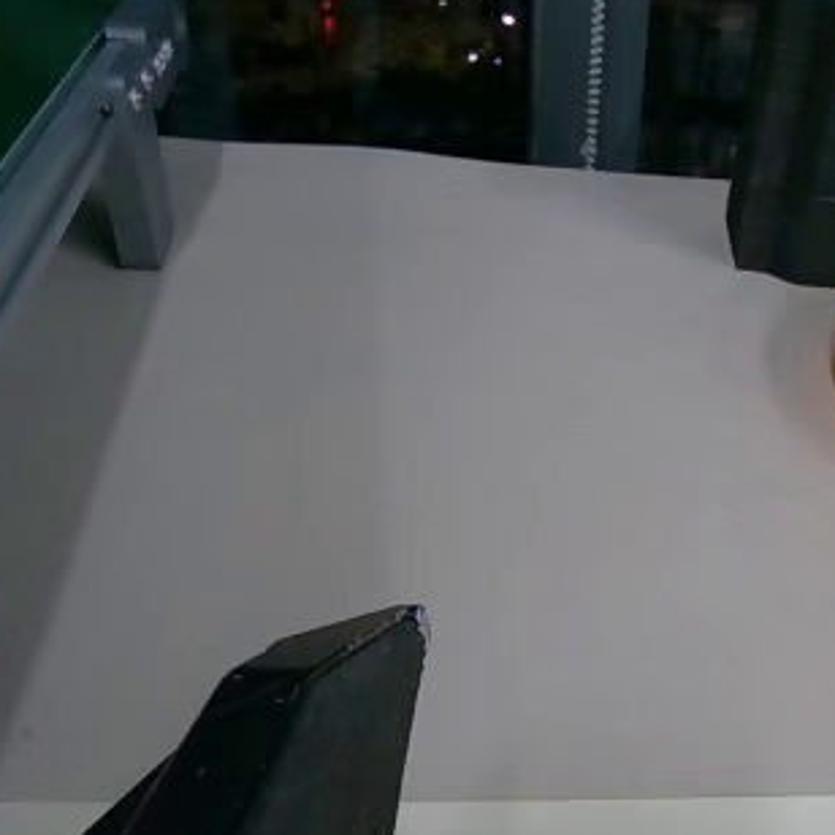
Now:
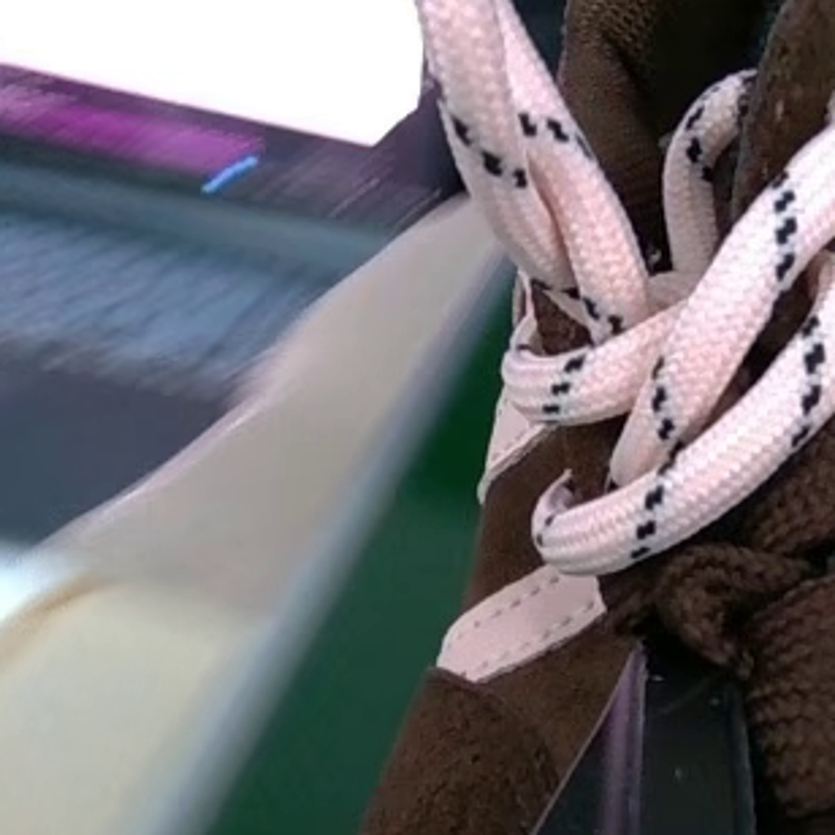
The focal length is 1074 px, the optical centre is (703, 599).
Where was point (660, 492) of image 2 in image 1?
out of view
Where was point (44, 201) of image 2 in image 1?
out of view
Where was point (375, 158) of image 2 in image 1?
out of view
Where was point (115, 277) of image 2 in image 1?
out of view
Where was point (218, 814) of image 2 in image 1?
out of view
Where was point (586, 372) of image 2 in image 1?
out of view
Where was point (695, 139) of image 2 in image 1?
out of view
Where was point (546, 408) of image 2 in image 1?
out of view
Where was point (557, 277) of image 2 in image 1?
out of view
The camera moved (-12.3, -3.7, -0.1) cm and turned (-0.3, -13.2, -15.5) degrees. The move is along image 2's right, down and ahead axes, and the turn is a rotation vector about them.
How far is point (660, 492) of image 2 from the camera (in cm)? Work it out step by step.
Same point in image 1: out of view, so can't triangulate
Depth by eye ≈ 7.7 cm
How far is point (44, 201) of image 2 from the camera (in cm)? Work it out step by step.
Same point in image 1: out of view, so can't triangulate
Depth by eye ≈ 44.8 cm
